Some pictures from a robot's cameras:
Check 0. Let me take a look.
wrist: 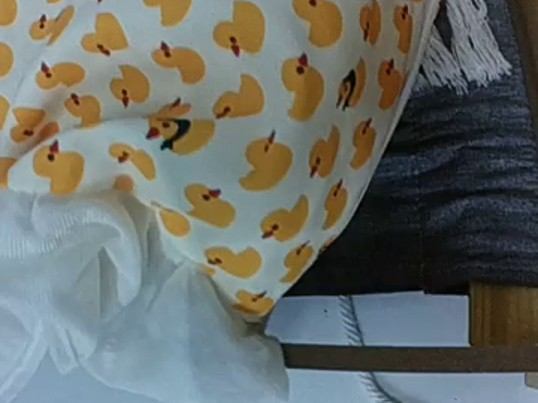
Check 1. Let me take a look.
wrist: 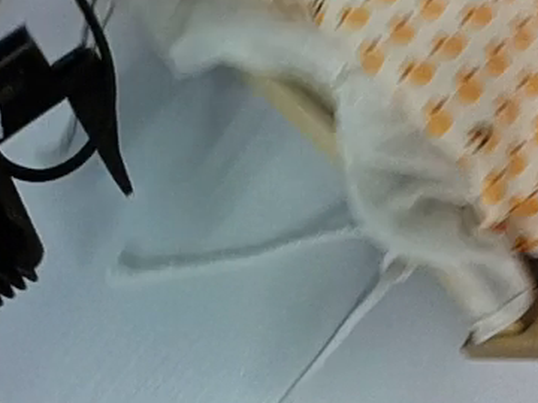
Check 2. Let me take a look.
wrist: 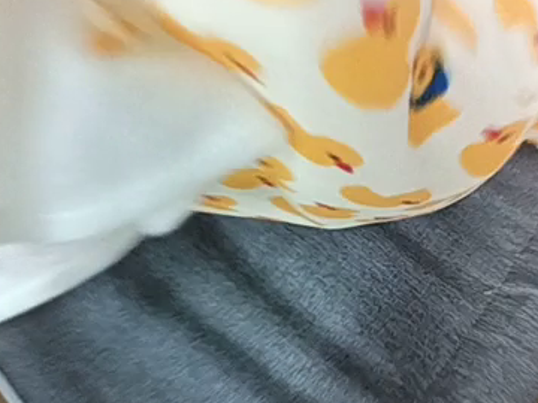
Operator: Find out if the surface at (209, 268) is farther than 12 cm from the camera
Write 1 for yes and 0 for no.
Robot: 1
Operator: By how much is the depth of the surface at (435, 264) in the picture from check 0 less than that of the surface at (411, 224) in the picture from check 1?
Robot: 6.9 cm
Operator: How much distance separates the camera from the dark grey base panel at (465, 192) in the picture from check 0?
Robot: 19.4 cm
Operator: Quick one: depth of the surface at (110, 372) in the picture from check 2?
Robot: 24.6 cm
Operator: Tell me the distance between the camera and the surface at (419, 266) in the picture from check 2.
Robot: 25.5 cm
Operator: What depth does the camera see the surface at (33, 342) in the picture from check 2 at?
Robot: 25.5 cm
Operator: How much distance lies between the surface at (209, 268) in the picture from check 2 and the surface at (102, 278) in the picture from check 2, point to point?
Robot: 6.1 cm
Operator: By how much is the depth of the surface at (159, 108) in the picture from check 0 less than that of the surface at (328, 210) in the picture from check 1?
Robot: 22.8 cm
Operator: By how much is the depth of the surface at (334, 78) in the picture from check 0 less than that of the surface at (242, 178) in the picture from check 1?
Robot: 24.6 cm
